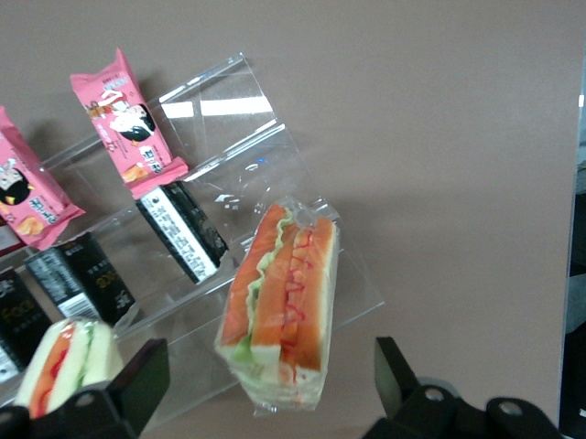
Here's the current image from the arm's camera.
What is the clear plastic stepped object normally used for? It is normally used to hold or display small items in rows.
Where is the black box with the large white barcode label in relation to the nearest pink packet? Just below the pink packet's lower end
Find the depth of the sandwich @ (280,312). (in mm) 163 mm
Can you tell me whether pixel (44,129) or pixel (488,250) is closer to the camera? Pixel (44,129)
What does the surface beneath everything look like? It is a plain, smooth grey-beige surface.
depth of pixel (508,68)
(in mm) 390 mm
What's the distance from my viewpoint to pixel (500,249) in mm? 425 mm
